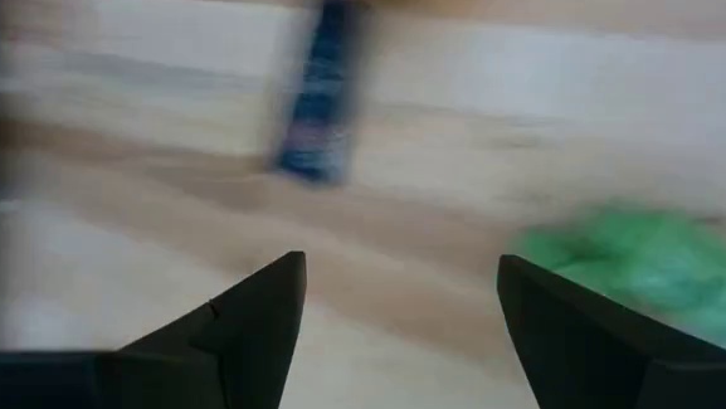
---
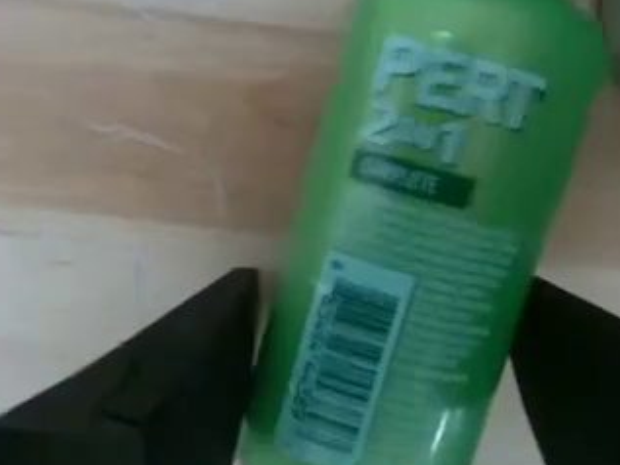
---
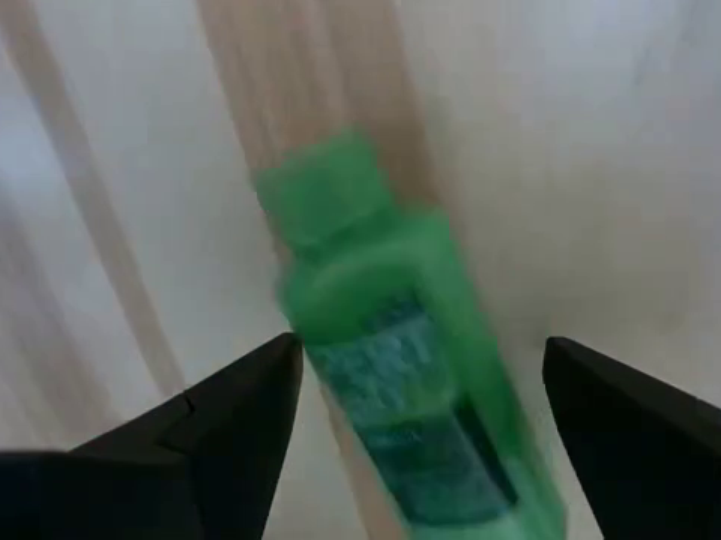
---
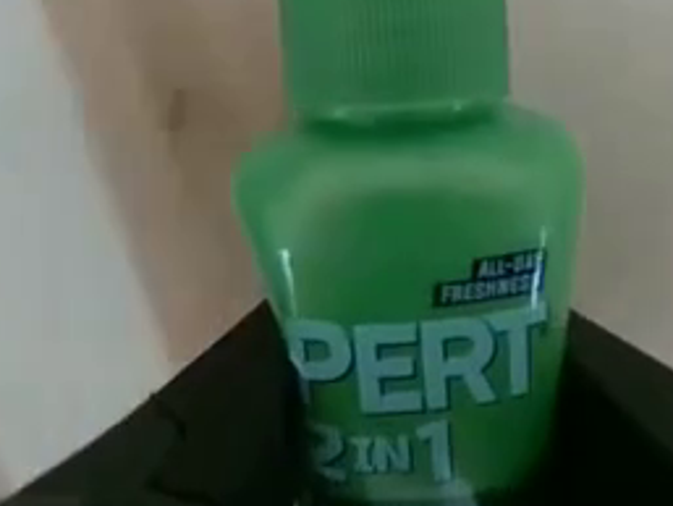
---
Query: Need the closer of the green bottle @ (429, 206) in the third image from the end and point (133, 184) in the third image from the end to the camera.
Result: the green bottle @ (429, 206) in the third image from the end
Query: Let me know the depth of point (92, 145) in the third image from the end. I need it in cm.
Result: about 10.5 centimeters
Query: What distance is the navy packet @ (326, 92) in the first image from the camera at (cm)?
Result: about 23.9 centimeters
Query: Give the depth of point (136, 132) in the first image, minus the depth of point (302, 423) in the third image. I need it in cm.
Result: 17.0 centimeters
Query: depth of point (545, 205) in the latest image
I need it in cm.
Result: about 7.9 centimeters
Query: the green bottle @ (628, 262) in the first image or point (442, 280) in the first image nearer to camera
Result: the green bottle @ (628, 262) in the first image
